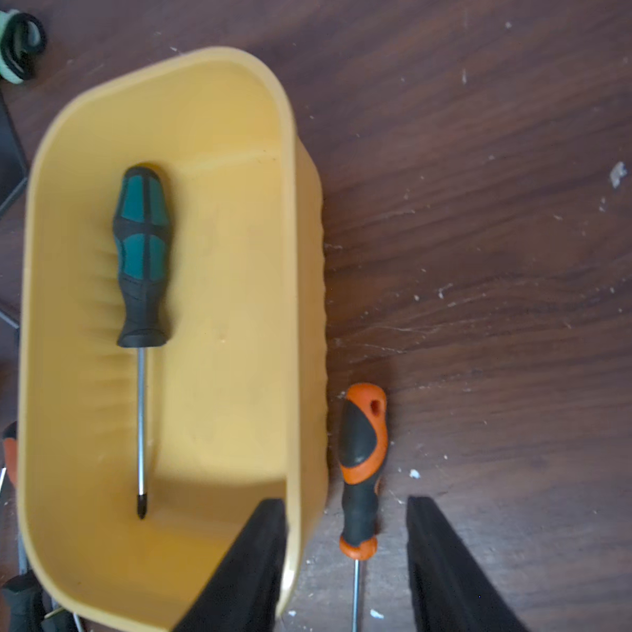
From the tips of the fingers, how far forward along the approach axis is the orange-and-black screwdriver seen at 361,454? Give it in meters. 0.061 m.
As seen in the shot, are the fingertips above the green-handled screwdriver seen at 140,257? No.
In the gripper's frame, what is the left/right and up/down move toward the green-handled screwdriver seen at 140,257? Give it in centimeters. Left: 12.0 cm / up: 2.1 cm.
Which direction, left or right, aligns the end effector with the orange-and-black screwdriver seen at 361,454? Right.
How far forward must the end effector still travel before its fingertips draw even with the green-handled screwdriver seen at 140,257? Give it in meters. 0.149 m.
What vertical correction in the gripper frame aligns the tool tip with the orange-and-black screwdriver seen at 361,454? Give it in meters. Down: 0.041 m.
